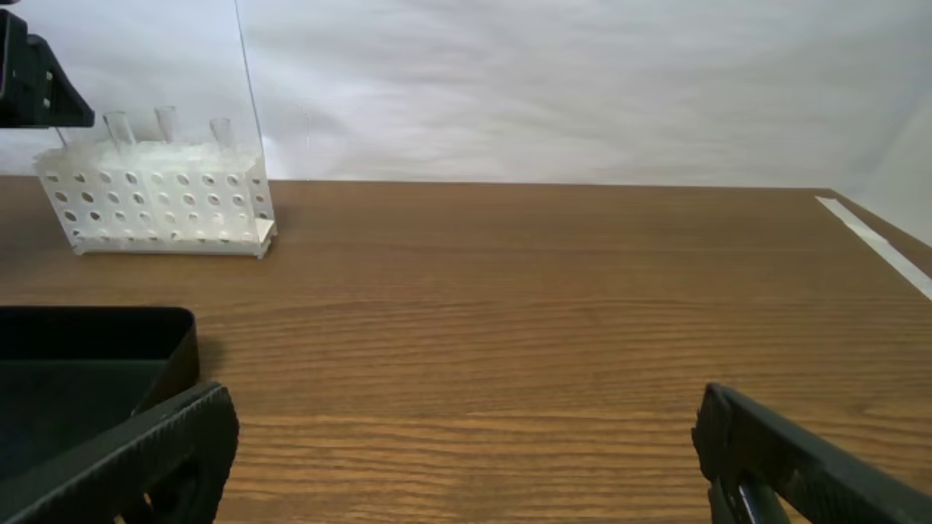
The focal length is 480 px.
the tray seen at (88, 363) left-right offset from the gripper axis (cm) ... left by 27.2
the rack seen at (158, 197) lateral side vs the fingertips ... left
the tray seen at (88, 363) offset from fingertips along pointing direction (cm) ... 14.9
